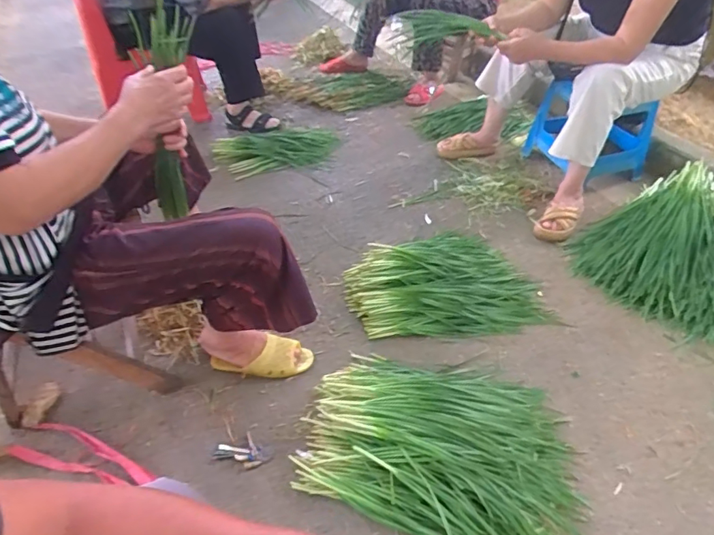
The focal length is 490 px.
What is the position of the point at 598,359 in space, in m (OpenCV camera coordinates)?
(0.573, 0.219, 1.154)

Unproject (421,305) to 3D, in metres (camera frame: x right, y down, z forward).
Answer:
(0.163, 0.094, 1.221)

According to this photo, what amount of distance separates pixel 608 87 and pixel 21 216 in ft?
4.49

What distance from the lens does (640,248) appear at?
1.32 meters

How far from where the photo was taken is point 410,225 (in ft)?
5.04

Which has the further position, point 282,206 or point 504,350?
point 282,206

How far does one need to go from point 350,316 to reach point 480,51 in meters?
1.75

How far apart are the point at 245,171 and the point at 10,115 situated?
105.5 centimetres

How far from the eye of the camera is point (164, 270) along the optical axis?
78.5 cm

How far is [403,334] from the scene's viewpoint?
3.955ft

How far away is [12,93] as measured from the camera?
730mm

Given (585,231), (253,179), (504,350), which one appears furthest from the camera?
(253,179)

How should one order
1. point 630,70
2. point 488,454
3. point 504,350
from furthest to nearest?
point 630,70 > point 504,350 > point 488,454

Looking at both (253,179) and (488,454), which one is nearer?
(488,454)

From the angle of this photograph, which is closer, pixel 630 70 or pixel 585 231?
pixel 630 70

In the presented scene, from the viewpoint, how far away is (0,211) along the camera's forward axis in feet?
2.18

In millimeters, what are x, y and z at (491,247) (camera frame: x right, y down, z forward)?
(398, -59, 1444)

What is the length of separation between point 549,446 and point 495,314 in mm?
356

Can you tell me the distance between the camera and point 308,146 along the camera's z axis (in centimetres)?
186.3

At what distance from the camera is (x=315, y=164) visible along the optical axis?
5.872 feet

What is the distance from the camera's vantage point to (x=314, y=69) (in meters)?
2.46

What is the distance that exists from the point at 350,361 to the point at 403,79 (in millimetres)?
1605

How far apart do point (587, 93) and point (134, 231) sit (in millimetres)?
1195
